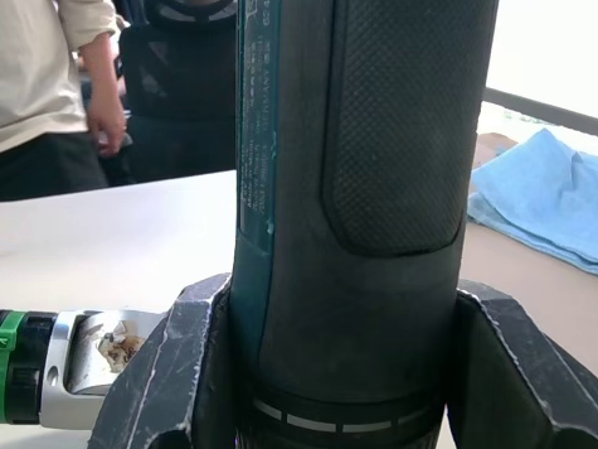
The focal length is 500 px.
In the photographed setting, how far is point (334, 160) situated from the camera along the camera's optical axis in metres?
0.064

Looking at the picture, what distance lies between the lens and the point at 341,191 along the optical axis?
64 mm

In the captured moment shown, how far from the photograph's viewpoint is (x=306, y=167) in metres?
0.065

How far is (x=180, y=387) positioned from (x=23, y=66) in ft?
3.231

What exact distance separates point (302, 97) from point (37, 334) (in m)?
0.222

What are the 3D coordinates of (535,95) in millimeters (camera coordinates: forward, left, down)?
(858, -413, -224)

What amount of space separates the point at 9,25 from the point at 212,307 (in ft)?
3.207

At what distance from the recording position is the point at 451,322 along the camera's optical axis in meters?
0.080

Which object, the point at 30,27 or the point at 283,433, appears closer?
the point at 283,433

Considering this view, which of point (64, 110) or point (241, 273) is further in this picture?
point (64, 110)

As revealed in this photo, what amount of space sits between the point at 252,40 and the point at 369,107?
1.9 cm

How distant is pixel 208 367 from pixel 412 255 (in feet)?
0.103

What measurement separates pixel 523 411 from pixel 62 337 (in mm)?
223

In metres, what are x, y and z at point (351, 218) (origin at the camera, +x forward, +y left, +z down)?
(0.065, -0.007, -0.001)

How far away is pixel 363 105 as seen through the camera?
0.062 metres

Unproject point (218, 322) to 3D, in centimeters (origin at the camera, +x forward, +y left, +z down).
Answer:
(7.7, 1.3, 1.5)

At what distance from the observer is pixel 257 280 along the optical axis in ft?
0.240

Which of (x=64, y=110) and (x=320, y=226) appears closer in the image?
(x=320, y=226)

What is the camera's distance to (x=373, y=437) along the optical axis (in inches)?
3.00

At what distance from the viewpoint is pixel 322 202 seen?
6.5 centimetres

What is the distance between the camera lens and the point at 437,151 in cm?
6.5
